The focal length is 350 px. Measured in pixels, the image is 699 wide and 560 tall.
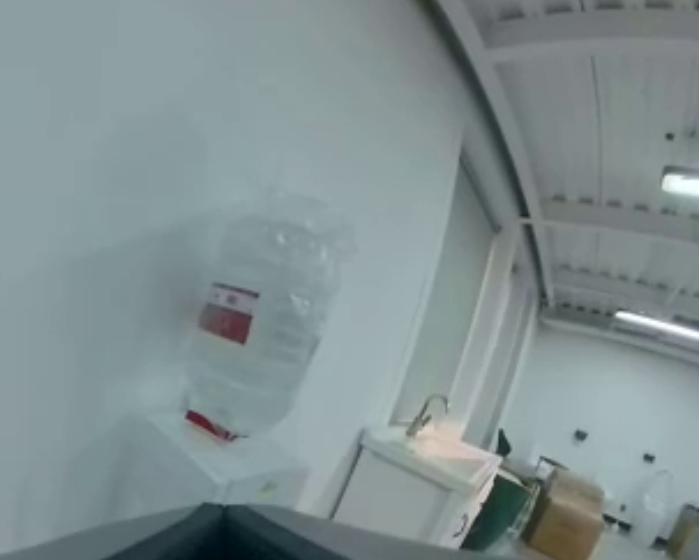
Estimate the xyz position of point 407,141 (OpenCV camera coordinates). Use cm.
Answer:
(25.5, -57.3, 150.7)

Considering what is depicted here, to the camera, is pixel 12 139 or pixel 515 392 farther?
pixel 515 392

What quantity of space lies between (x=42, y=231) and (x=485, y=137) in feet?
8.854

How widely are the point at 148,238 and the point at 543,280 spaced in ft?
19.336

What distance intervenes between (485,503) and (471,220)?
2.096m

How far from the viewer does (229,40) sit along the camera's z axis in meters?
0.759

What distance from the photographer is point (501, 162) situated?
9.516 feet

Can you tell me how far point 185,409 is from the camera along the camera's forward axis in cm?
66.0

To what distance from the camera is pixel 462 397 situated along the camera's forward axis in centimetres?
333.6

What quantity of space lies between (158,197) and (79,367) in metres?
0.395

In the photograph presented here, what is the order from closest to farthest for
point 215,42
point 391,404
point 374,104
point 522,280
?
point 215,42 < point 374,104 < point 391,404 < point 522,280

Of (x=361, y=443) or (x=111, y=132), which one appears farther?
(x=361, y=443)

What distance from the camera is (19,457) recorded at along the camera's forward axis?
0.416 meters

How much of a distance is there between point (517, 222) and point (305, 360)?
3.543 metres

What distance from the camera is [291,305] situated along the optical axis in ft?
2.144

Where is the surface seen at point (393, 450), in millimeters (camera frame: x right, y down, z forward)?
(217, 707, 1420)

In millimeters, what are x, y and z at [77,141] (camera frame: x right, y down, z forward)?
(-471, -283, 501)

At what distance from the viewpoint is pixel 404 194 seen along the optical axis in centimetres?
152.1

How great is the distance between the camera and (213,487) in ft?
1.576

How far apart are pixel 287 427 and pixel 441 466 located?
751mm

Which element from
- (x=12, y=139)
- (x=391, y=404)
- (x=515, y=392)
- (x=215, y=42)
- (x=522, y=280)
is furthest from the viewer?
(x=515, y=392)

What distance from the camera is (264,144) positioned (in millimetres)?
872

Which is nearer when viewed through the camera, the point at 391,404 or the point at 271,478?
the point at 271,478
